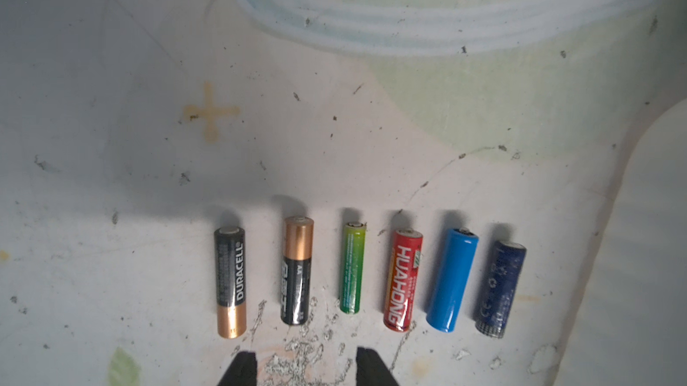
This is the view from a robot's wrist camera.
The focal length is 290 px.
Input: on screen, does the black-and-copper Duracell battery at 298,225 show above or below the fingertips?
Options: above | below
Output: above
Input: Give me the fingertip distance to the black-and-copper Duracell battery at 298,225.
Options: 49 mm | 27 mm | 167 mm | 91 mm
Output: 49 mm
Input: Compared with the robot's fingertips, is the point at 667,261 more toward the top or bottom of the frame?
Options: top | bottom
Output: top
